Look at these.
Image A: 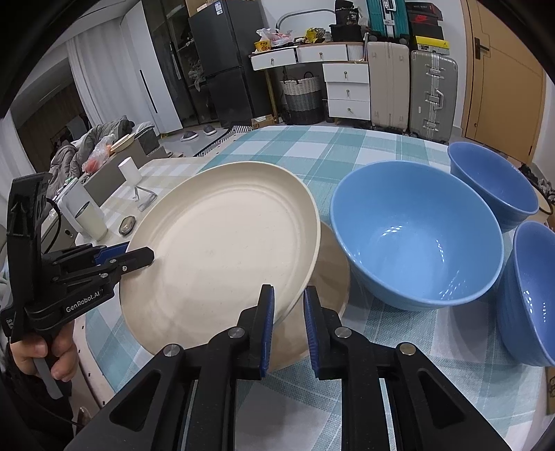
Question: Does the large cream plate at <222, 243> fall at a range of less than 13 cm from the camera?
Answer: No

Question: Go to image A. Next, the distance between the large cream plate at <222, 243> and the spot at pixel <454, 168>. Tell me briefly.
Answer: Best guess: 31.4 cm.

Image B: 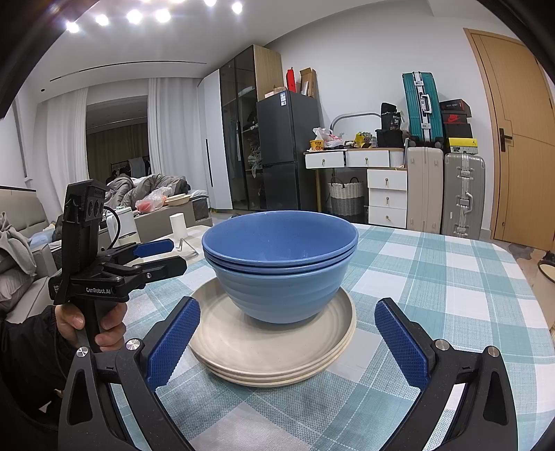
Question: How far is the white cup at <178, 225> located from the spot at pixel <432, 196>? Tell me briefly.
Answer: Close to 188.9 cm.

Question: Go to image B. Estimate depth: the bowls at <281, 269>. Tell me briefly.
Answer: The depth is 17.8 cm.

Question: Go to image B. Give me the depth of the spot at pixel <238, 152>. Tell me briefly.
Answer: 300.9 cm, roughly.

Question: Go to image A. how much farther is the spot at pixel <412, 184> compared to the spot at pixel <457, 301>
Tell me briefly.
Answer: Around 11.9 cm, I think.

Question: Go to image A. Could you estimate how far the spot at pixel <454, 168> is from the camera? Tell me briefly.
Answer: Roughly 22.0 cm.

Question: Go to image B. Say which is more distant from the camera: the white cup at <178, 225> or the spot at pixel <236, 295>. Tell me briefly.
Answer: The farther one is the white cup at <178, 225>.

